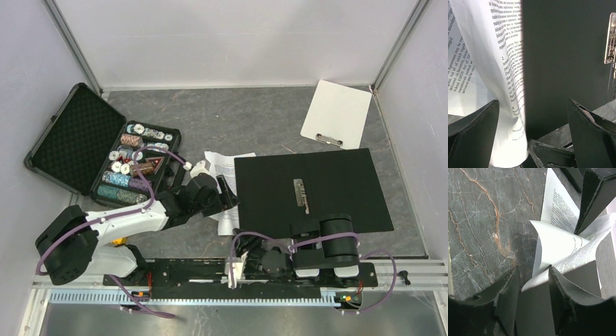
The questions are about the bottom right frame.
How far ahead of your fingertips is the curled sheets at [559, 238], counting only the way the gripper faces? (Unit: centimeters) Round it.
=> The curled sheets at [559, 238] is 3 cm ahead.
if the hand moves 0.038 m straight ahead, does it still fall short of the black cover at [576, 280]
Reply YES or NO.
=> YES.
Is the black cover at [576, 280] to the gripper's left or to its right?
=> I'm going with right.
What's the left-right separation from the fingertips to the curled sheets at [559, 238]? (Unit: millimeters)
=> 26 mm right, roughly.
